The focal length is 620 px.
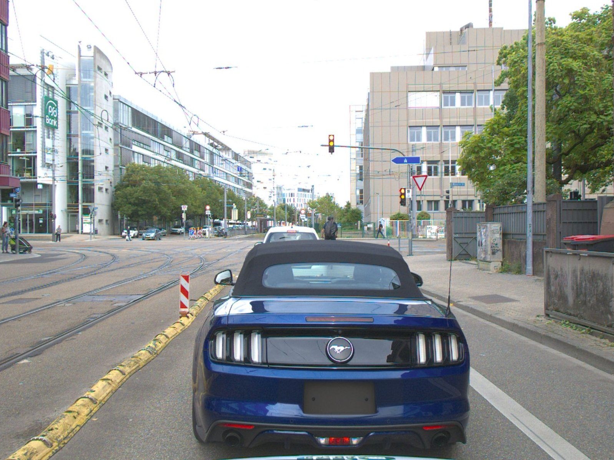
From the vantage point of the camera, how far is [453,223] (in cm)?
2340

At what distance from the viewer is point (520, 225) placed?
676 inches

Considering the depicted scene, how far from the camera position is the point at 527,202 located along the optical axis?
19.1m

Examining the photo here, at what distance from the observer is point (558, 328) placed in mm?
8607

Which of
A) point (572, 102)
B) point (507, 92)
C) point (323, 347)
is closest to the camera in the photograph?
point (323, 347)

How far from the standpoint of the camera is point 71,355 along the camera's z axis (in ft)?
24.4

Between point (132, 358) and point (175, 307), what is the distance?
4.85m

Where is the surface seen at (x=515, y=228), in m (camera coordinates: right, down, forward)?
(5.92, -0.05, 17.52)

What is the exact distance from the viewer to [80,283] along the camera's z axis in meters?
16.7

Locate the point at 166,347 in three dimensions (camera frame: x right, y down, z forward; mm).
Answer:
(-1758, 1399, 7775)

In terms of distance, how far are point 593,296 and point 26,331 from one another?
7.99 metres

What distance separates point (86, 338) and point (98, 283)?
8656 millimetres

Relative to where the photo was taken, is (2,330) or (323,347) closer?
(323,347)

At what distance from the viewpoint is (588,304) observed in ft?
27.5

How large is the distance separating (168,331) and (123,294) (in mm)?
5747

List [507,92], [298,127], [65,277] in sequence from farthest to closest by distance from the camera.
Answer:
[507,92]
[298,127]
[65,277]

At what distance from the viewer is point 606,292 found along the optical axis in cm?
797

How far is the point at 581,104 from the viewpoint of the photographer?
2431cm

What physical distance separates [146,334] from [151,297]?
4.57m

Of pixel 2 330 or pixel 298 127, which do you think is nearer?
pixel 2 330

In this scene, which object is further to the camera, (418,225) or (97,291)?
(418,225)

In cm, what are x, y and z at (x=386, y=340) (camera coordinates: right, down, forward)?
(45, 60, 352)

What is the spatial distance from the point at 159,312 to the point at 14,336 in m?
2.67
